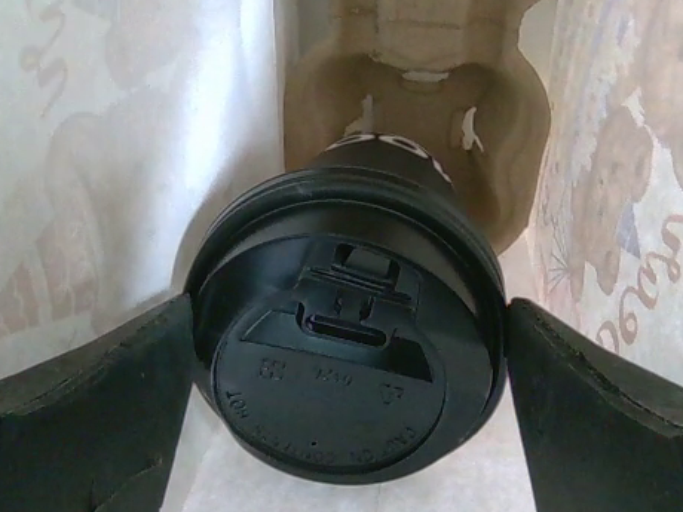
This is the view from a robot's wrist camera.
1. What's the depth of the surface at 538,376 in this frame? Report lengths in metres.
0.119 m
2. what depth is the surface at 311,250 at
Report lengths in metres.
0.128 m
3. Estimate the distance from the camera to the surface at 321,230. Report lengths in metres.
0.128 m
4. Under 0.13 m from the camera, the surface at 630,431? Write 1 for yes and 0 for no.
1
5. What's the camera depth reading for the surface at 314,346? Report lengths in metres.
0.134 m
6. For this image, determine the depth of the surface at 566,414. Report lengths in metres.
0.102 m
7. Need depth of the surface at 40,474 from the camera. Report lengths in metres.
0.083 m
